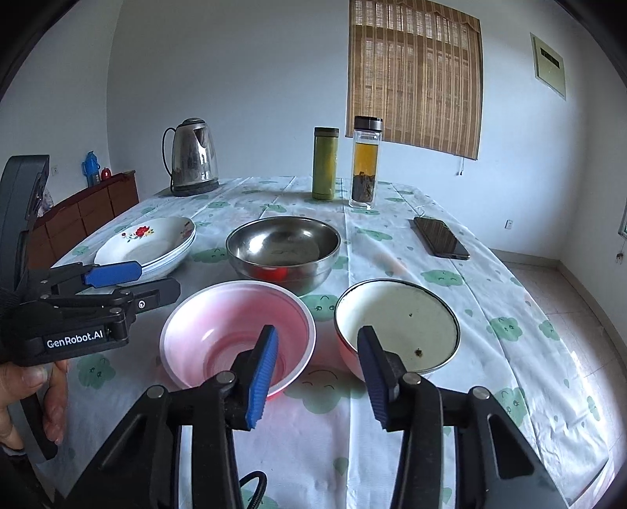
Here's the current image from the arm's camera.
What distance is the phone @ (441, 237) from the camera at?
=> 415 millimetres
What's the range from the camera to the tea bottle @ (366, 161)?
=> 494 millimetres
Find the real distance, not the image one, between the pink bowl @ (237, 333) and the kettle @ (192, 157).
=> 647 millimetres
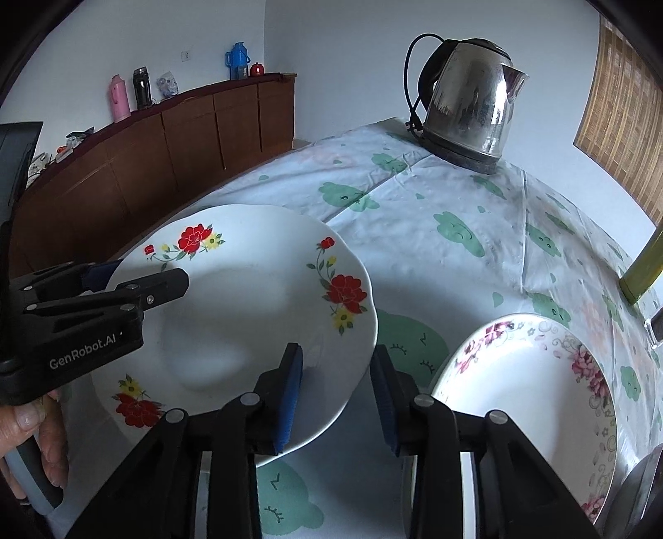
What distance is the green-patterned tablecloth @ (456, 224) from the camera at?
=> 238 millimetres
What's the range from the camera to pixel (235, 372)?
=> 134 millimetres
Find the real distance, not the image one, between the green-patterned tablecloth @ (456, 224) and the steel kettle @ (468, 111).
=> 250 millimetres
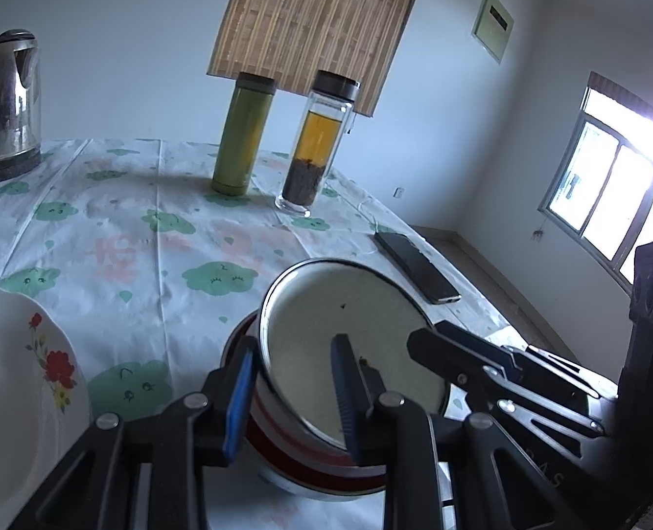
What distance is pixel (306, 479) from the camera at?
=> 101 millimetres
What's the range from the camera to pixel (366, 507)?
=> 143 millimetres
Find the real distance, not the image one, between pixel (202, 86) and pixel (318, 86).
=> 1394 millimetres
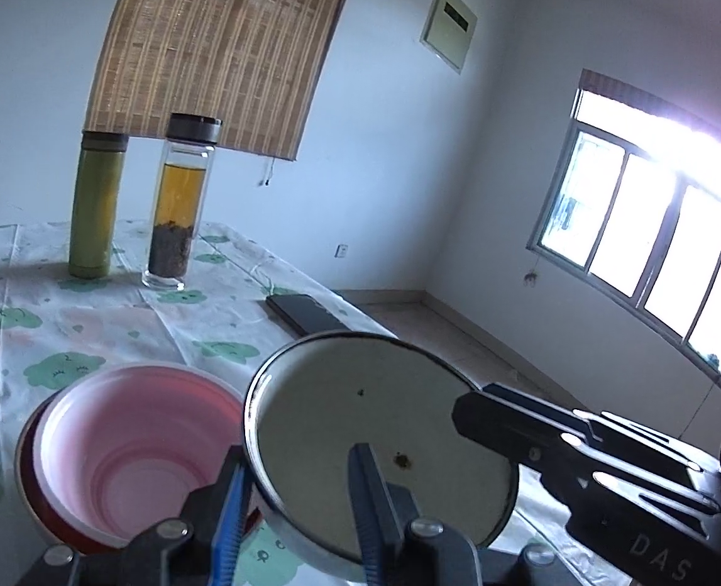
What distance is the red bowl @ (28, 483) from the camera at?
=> 99 millimetres
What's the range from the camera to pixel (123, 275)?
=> 431 millimetres
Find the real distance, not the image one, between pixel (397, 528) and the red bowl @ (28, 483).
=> 149 millimetres
